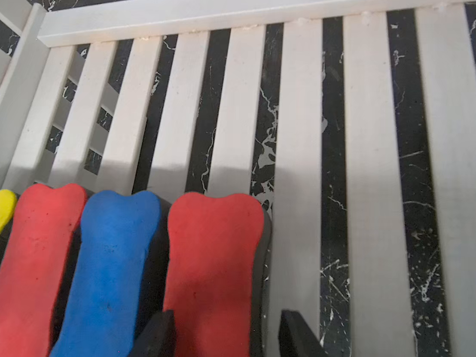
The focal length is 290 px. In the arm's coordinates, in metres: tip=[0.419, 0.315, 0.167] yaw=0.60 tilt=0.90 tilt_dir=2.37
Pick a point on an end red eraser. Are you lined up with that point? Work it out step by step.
End red eraser: at (212, 257)
Spot straight below the gripper: (230, 325)
Error right in the picture ≈ -0.006 m
Error up in the picture ≈ 0.020 m
Picture right, in the arm's axes = (cos(yaw), sin(yaw)) = (cos(0.60), sin(0.60)) = (0.825, 0.565)
Picture up, in the arm's axes = (-sin(yaw), cos(yaw)) = (-0.565, 0.825)
Move = error right * picture right + error up * picture up = -0.006 * (0.825, 0.565) + 0.020 * (-0.565, 0.825) = (-0.016, 0.013) m
Goal = tip + move = (0.419, 0.315) + (-0.016, 0.013) = (0.403, 0.328) m
Length of the move = sqrt((-0.016)^2 + 0.013^2) = 0.021 m
Lined up (within 0.02 m)? 0.021 >= 0.02, so no
